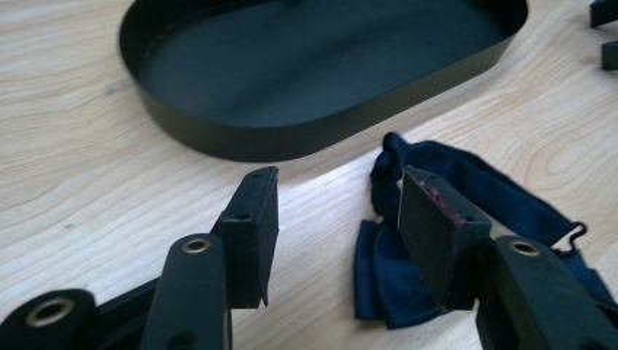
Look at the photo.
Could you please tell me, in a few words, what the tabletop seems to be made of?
Wood or wood-look laminate

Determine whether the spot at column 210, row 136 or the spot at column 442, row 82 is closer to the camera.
The spot at column 210, row 136.

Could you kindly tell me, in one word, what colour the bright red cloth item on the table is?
Blue

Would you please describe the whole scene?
A dark tray with rounded ends sits on a light, wood-grained table. In front of it, a crumpled strip of dark blue fabric lies beside and beneath the right jaw of a black gripper. The gripper's two jaws are open and reach in from the bottom of the view.

